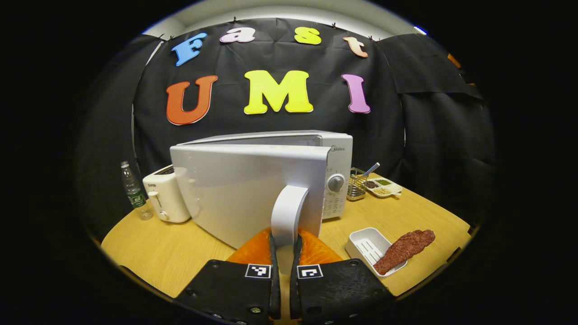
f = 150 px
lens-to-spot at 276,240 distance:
10.6 centimeters
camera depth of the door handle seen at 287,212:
10.3 centimeters
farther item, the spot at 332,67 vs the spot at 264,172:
the spot at 332,67
